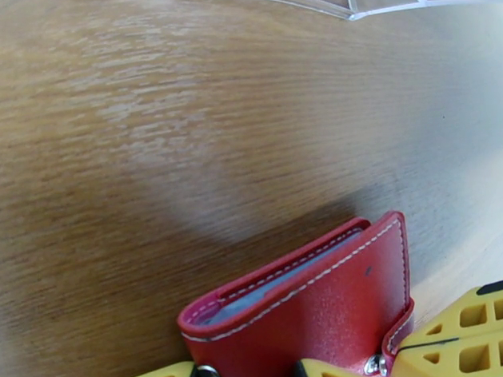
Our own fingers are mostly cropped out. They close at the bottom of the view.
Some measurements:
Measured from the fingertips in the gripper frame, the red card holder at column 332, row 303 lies 0.02 m right, 0.02 m up and 0.01 m forward.
